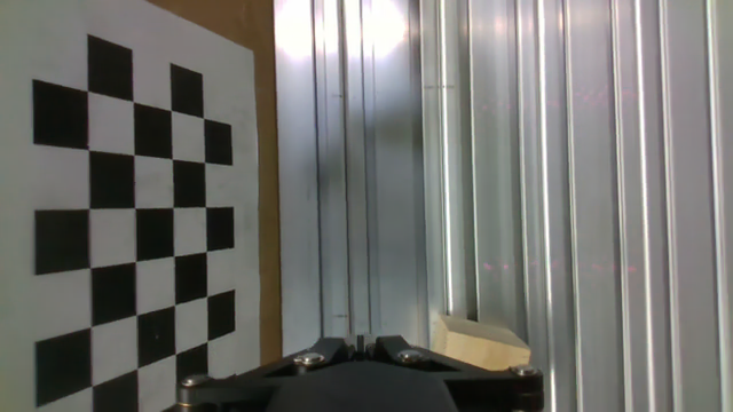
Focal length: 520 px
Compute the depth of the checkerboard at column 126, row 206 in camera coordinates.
298 mm
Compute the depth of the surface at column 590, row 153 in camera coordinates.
407 mm
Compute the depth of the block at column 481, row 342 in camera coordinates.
347 mm
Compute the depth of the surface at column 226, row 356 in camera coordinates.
375 mm
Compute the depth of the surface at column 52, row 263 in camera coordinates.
256 mm
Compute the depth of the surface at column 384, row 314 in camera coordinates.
411 mm
